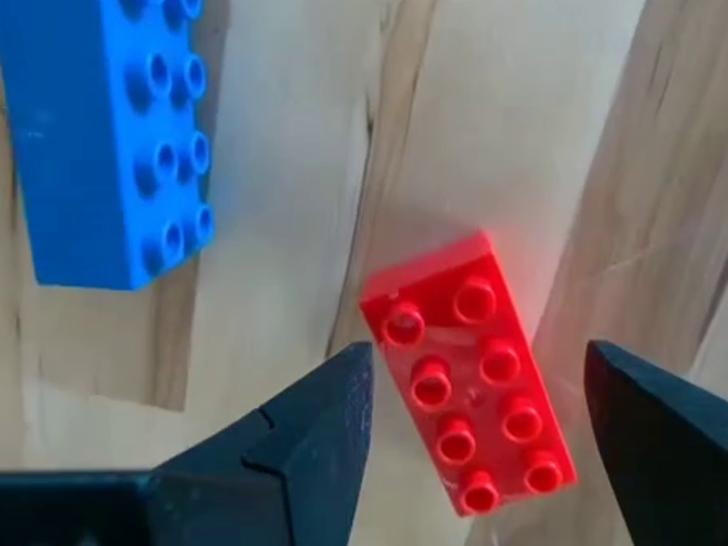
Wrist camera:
### Which one is closer to the lens, the point at 586,41 or the point at 17,379, in this image?
point at 586,41

### For the point at 625,66 and the point at 109,374, whose distance to the camera is larger?
point at 109,374

### From where this photo was taken, how far away is the red block seen at 466,373, in cm? Leave out the unit.
12.0

### Give me the depth of the point at 689,215. Report lengths in cm. Leave out the unit.
12.8

### What is the distance between the camera and the point at 240,204, in cm? Leave out the unit.
14.1

### What's the distance to the point at 117,350 from the camera position, in cm? Leave out the unit.
15.6

